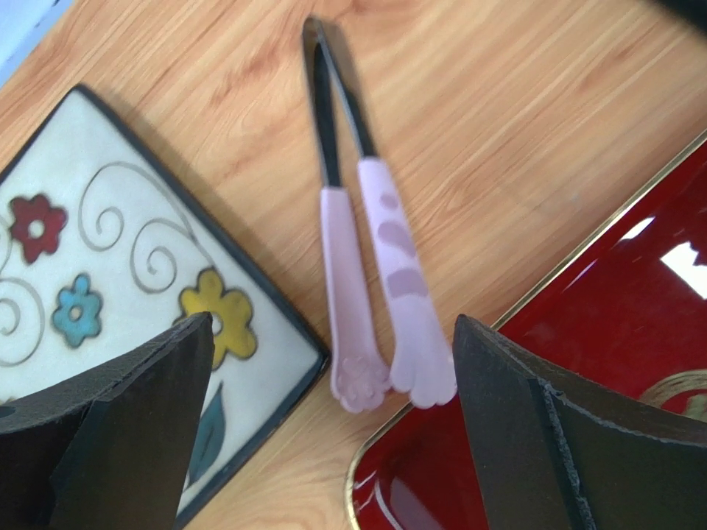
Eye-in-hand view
How far apart are the bench at (x=543, y=121) and the floral plate at (x=79, y=276) in real space, point to point?
A) 886 mm
B) 241 mm
C) 462 mm
B)

The spot at pixel (x=188, y=118) or the bench at (x=543, y=121): which one is nearer the camera?
A) the spot at pixel (x=188, y=118)
B) the bench at (x=543, y=121)
B)

Work out how far the spot at pixel (x=322, y=100) is from the camera's viewpoint.
A) 233 mm
B) 502 mm
A)

Which is closest to the camera between the floral plate at (x=79, y=276) and the spot at pixel (x=158, y=452)?
A) the spot at pixel (x=158, y=452)
B) the floral plate at (x=79, y=276)
A)

How far back from the lens is the spot at pixel (x=125, y=316)?
A) 112 mm
B) 514 mm
C) 240 mm
C)

Let me know the depth of the spot at pixel (x=341, y=405).
A) 348 mm
B) 131 mm
C) 569 mm
D) 214 mm
D)

